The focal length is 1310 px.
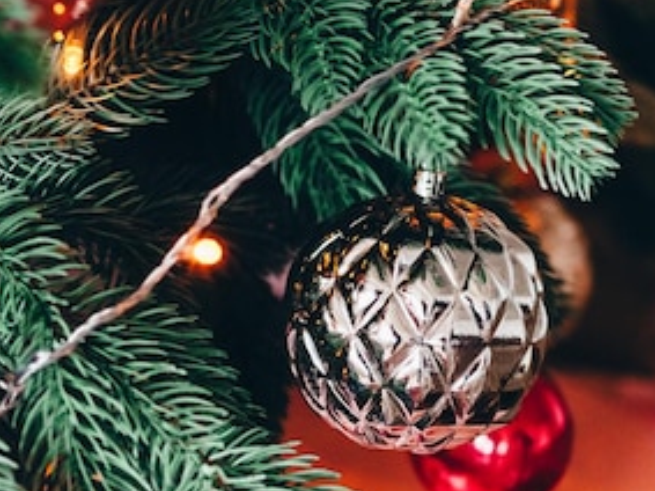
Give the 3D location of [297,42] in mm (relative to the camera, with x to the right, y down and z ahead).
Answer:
(-10, -67, 440)

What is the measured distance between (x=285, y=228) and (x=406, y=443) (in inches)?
4.4

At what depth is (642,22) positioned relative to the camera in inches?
28.6

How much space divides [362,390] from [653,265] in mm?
983

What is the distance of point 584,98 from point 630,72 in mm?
333

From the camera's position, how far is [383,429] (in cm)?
44

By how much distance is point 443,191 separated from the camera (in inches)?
17.9

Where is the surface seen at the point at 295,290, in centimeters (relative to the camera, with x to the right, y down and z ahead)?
(-1, 2, 44)

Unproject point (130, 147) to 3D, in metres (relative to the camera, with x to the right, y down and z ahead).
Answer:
(-0.08, -0.04, 0.51)

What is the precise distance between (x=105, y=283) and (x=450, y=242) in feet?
0.40

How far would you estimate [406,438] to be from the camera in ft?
1.44

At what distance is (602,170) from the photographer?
401 mm

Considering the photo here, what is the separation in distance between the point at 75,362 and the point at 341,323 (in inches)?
3.3

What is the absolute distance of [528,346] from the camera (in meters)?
0.43

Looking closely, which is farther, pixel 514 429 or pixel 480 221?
pixel 514 429

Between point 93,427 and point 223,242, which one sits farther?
point 223,242

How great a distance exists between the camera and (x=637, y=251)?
829 millimetres

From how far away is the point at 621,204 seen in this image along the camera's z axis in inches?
31.6

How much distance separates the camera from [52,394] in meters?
0.41

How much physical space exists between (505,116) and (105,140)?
0.16m
